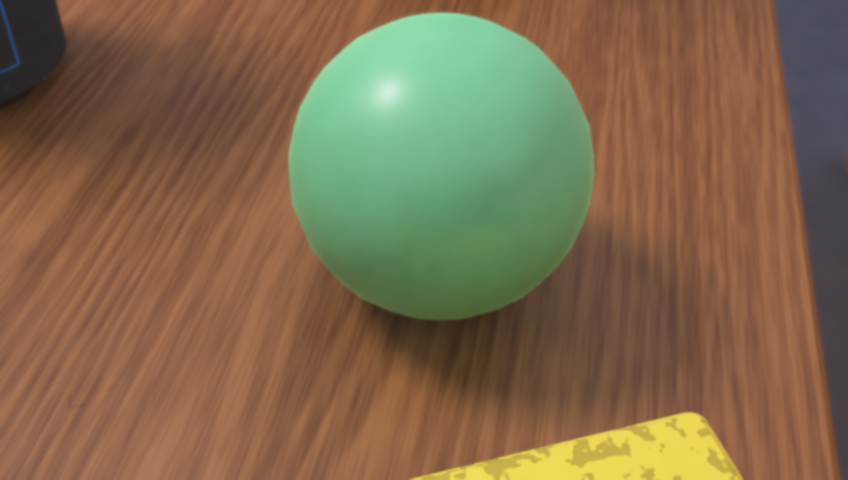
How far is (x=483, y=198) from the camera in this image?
19.1 centimetres

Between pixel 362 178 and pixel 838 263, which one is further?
pixel 838 263

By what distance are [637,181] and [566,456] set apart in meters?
0.115

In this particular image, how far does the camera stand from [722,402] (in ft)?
0.712

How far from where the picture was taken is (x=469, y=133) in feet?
0.621

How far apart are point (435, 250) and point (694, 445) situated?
0.059 meters

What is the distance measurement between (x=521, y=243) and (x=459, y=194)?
17 millimetres

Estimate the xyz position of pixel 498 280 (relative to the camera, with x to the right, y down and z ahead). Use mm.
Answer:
(15, 8, 202)

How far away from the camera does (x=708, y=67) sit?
31.6cm

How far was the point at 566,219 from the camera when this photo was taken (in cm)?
20.4

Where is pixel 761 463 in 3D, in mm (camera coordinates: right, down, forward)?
(69, 46, 205)

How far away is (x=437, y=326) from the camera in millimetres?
233

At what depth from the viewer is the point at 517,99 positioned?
0.194m

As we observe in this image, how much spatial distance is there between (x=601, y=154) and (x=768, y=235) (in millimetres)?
51

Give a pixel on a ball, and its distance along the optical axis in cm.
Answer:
[441,166], 18.9 cm

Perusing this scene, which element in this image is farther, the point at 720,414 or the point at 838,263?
the point at 838,263

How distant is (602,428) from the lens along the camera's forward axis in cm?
21.1
